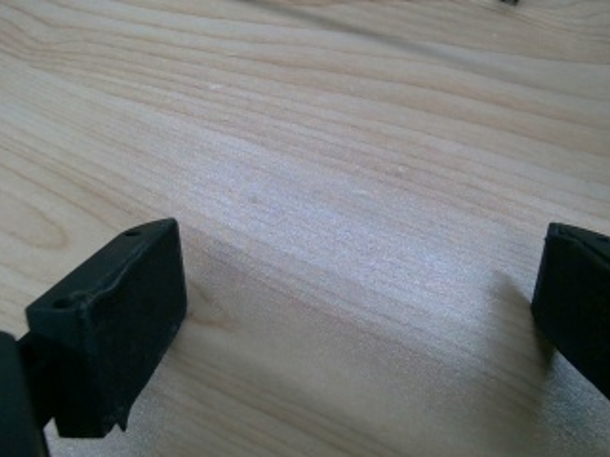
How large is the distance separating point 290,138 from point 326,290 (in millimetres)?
48

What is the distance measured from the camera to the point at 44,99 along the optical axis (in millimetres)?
133

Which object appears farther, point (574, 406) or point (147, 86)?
point (147, 86)

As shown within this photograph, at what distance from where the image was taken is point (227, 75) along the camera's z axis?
13.4cm

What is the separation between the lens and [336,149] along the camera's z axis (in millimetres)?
120

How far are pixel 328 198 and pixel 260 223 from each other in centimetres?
2.0

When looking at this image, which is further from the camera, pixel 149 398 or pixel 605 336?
pixel 149 398

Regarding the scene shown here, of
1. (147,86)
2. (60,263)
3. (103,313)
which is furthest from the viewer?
(147,86)

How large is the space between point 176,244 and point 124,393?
3.1cm

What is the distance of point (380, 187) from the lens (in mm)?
114

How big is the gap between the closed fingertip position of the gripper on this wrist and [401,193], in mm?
22

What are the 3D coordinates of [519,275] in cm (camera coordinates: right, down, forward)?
(5.3, 1.2, 10.0)

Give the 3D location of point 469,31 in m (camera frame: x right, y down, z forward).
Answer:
(0.057, -0.068, 0.140)

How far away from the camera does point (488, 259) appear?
10.3cm

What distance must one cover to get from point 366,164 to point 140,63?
8.3 cm

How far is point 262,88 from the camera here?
0.131 meters

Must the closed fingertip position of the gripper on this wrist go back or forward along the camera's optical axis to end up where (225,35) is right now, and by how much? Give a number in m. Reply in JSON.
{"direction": "forward", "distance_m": 0.031}

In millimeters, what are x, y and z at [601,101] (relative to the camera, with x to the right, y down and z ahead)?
(93, -40, 124)

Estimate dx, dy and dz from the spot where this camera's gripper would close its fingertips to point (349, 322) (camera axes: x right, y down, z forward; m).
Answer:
(-0.003, 0.014, -0.015)

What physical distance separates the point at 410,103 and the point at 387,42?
2.8cm

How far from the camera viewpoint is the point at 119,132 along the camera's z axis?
0.126 meters

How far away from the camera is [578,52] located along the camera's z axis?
0.134m

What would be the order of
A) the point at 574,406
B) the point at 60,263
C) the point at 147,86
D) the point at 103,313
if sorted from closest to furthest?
the point at 103,313 < the point at 574,406 < the point at 60,263 < the point at 147,86

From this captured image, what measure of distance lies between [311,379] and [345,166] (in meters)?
0.058

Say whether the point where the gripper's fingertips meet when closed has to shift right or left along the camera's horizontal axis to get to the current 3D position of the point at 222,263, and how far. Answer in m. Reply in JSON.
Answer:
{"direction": "left", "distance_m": 0.035}

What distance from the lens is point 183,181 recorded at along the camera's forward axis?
0.384ft

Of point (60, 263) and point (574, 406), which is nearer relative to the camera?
point (574, 406)
